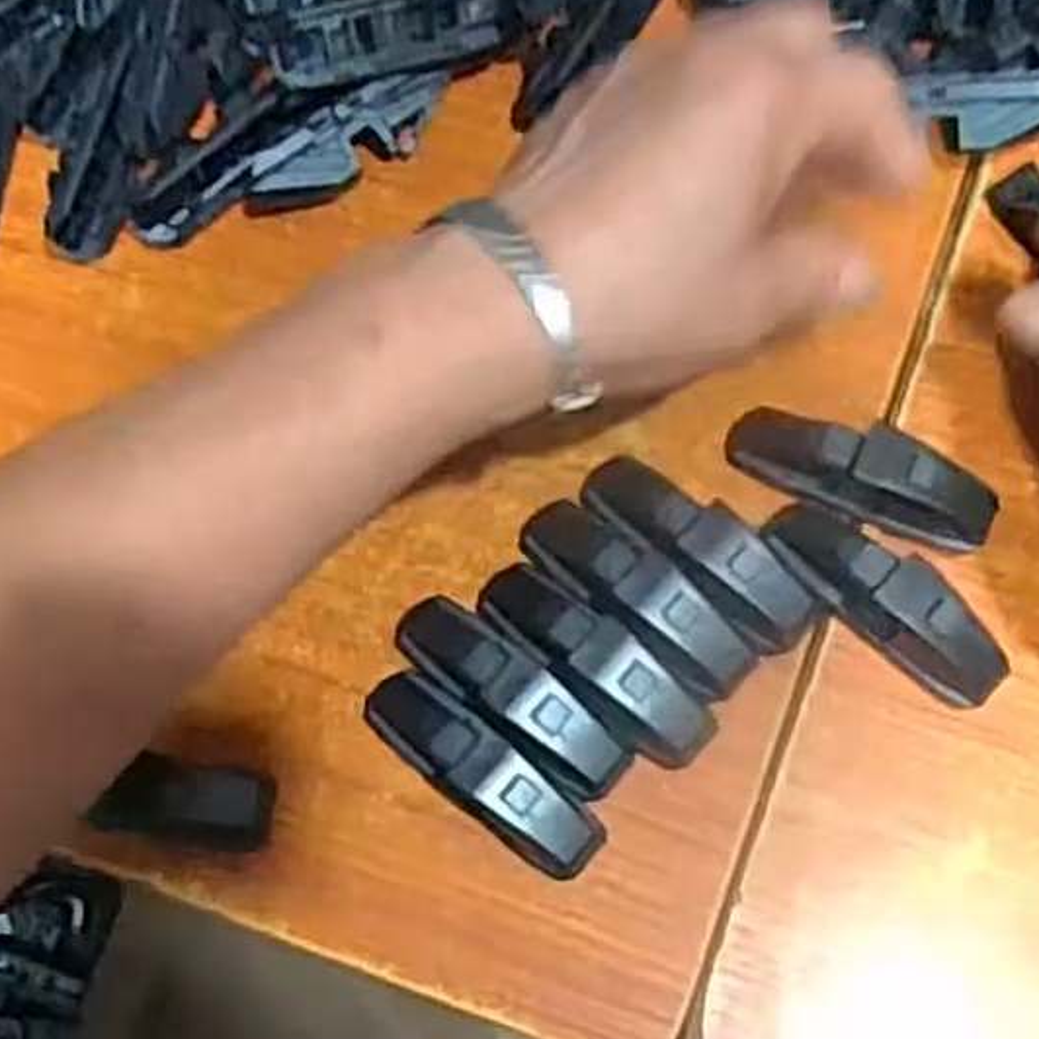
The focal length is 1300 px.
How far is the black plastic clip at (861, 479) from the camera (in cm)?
37.1
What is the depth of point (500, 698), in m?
0.35
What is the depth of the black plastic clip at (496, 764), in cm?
35.8
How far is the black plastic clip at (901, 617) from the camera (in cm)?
36.1
